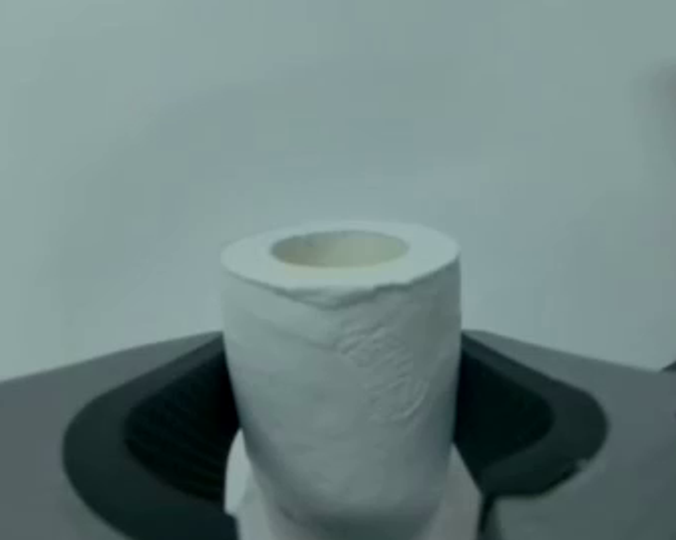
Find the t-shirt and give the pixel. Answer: No t-shirt in view, so I can't say.
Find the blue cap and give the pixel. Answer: I'd need a view that shows the blue cap, and this one doesn't.
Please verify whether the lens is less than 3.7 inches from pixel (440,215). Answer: no
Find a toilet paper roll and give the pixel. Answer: (344,386)
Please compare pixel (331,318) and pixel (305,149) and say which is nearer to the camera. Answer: Pixel (331,318), it seems.
